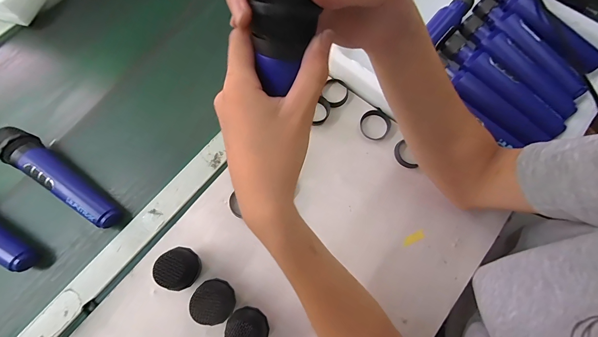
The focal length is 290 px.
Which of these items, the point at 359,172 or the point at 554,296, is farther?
the point at 359,172

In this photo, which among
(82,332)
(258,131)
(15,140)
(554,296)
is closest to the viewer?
(258,131)

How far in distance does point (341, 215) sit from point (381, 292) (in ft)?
0.365

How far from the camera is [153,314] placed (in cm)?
35.8

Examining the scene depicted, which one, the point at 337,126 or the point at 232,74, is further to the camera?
the point at 337,126

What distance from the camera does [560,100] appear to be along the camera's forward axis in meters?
0.393

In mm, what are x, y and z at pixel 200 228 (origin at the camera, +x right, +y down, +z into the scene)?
(-131, 79, 385)

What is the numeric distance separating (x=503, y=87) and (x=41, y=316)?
0.673m

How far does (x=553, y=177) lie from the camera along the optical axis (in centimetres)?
26.7

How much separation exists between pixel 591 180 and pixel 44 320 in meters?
0.607

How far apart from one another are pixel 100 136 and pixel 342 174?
0.413 meters

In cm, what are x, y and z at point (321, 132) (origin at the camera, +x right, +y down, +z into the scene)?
(3.3, -5.4, 43.1)

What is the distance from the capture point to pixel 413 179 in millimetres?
411

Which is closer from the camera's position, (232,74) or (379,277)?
(232,74)

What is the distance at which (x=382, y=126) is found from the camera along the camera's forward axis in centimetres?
42.9

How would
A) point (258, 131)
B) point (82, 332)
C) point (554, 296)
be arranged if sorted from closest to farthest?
point (258, 131), point (554, 296), point (82, 332)

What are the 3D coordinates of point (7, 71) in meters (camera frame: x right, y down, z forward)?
(-0.482, -0.160, 0.483)

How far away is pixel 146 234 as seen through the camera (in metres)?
0.392

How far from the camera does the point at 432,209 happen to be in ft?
1.312

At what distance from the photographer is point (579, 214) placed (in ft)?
0.859

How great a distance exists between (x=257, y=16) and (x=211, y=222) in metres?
0.284

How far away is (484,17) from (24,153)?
68.5cm

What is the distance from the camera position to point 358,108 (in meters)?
0.436
